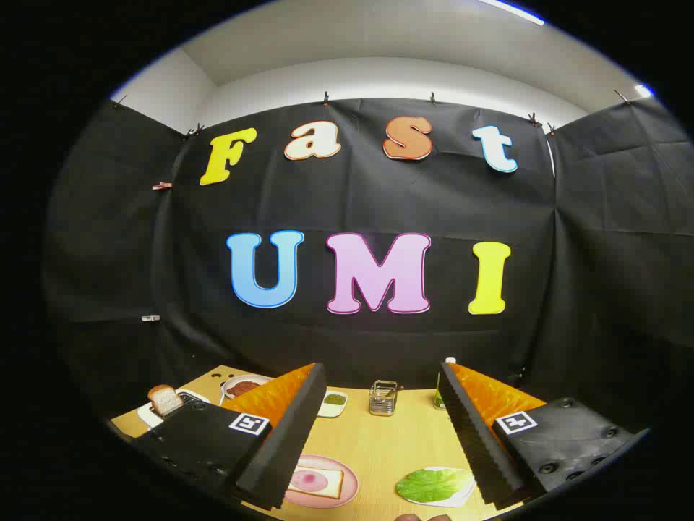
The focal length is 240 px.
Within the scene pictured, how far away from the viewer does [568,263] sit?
2.133ft

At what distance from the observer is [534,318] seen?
2.328 ft

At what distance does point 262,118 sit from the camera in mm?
949

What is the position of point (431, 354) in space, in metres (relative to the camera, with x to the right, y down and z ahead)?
(0.295, 0.395, 0.758)

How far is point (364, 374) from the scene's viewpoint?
78.6 cm

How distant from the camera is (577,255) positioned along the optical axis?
2.006ft

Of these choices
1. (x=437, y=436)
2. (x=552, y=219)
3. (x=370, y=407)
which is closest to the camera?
(x=437, y=436)

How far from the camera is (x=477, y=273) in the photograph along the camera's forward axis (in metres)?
0.755

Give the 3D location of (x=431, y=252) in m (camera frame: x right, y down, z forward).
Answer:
(0.292, -0.032, 0.783)

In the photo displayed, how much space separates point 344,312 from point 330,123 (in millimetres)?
908

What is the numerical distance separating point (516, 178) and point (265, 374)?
1422 mm

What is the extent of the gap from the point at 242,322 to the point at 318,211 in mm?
584

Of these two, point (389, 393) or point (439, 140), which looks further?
point (439, 140)

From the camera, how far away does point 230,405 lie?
0.272 feet

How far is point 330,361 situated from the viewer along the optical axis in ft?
2.653

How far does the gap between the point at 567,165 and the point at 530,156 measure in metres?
0.202

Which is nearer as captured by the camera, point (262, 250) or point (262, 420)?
point (262, 420)
